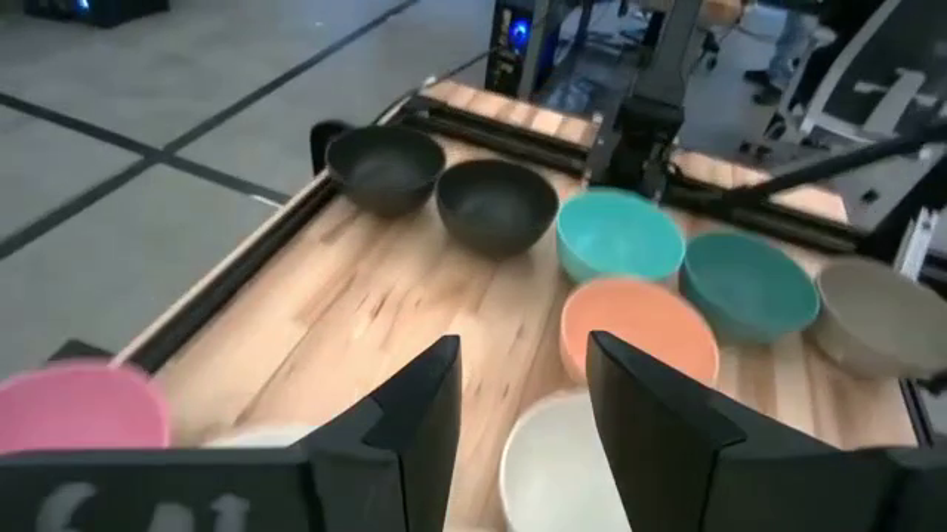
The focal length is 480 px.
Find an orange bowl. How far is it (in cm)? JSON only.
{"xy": [623, 305], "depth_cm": 51.0}
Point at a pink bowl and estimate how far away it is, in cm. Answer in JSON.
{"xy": [77, 405], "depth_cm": 36.0}
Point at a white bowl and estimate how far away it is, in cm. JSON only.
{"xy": [557, 485], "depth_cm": 41.0}
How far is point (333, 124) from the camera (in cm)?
69.1
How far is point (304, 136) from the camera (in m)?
2.261
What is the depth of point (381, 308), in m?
0.530
